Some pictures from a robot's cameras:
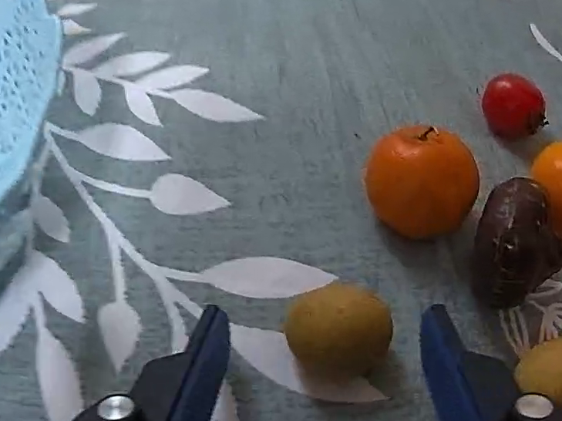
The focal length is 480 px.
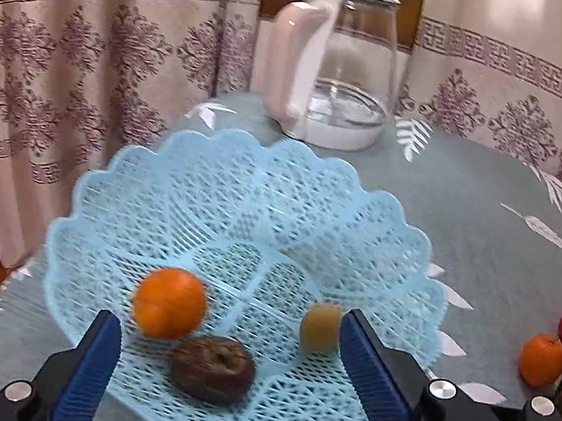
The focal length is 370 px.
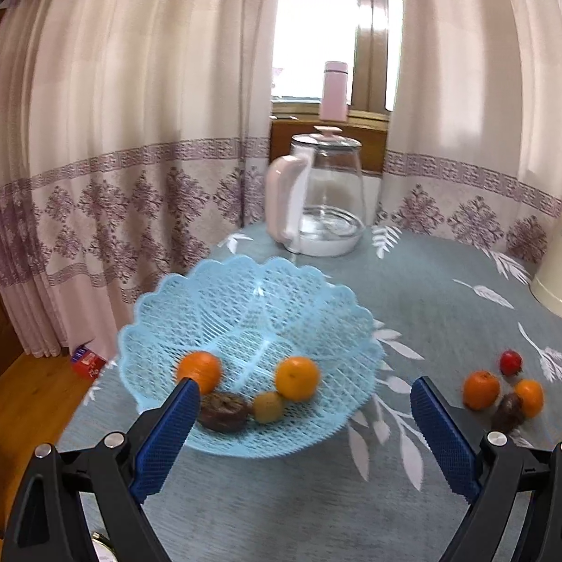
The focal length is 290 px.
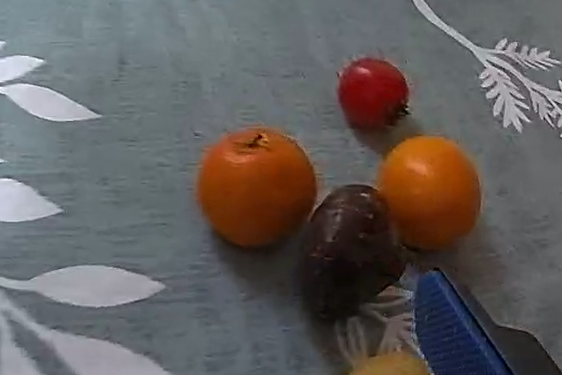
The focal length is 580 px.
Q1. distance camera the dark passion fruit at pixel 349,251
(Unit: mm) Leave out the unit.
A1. 153

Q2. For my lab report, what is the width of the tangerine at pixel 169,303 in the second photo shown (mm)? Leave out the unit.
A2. 39

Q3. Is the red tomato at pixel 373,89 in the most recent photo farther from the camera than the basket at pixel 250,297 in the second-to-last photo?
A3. No

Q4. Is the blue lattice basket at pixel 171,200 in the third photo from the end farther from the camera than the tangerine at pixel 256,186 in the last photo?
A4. Yes

